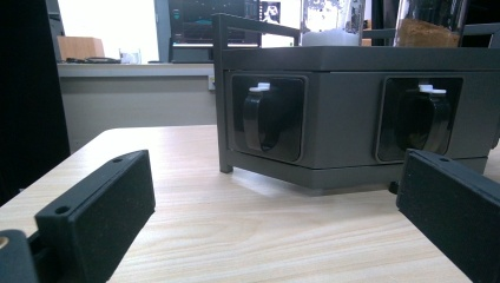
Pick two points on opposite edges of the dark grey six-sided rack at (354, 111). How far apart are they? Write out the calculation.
True size ≈ 10.3 cm
Opposite edges: (343, 186), (359, 47)
Size in pixels = √((359 - 343)² + (186 - 47)²) = 140 px
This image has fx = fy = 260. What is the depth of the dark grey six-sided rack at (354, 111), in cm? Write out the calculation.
Distance from the camera = focal length × true size / size in pixels = 260 × 10.3 / 140 = 19.1 cm
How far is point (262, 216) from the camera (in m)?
0.18
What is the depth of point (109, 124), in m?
1.51
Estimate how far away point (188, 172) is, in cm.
25.3
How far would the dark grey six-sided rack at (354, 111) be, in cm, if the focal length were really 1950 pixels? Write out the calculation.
Distance from the camera = focal length × true size / size in pixels = 1950 × 10.3 / 140 = 143.5 cm
